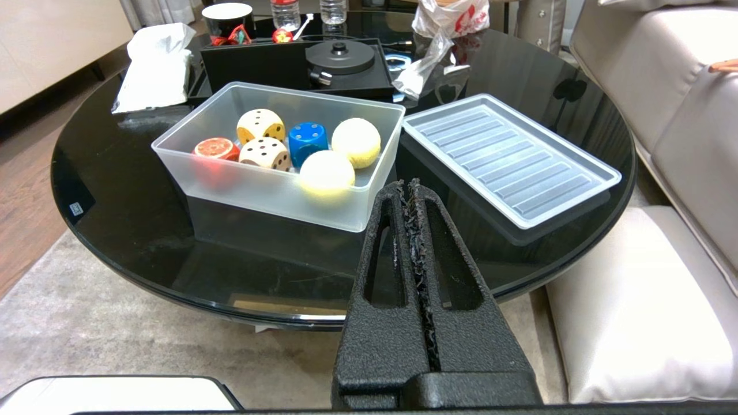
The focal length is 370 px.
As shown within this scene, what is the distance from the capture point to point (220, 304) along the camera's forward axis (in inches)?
14.18

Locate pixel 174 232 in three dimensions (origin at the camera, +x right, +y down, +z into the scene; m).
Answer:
(-0.215, 0.028, 0.426)

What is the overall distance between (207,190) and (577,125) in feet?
1.78

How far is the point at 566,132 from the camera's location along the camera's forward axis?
1.870 ft

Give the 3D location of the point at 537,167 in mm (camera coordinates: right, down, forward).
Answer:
(227, -53, 504)

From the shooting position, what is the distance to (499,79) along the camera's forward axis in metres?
0.70

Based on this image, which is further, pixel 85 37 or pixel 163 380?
pixel 85 37

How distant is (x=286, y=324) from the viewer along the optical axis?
1.146 feet

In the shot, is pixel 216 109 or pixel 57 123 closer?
pixel 216 109

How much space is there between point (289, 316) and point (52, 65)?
1.61 meters

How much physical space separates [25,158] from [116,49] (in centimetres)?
82.1

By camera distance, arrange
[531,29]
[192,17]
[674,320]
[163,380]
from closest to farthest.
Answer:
[163,380] < [674,320] < [531,29] < [192,17]

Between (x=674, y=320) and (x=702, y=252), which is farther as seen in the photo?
(x=702, y=252)

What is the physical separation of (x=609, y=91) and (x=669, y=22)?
23.4 centimetres

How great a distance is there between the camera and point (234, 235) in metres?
0.42

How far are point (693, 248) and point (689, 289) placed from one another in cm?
13.0

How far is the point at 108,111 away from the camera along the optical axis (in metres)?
0.62

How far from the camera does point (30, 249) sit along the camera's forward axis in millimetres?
952

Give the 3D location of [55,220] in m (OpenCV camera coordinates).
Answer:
(-0.848, 0.037, 1.033)

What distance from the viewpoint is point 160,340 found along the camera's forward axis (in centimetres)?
76.9

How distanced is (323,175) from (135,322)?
0.65 m

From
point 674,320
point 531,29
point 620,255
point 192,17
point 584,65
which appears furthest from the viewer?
point 192,17

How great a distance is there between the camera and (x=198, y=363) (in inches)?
28.87
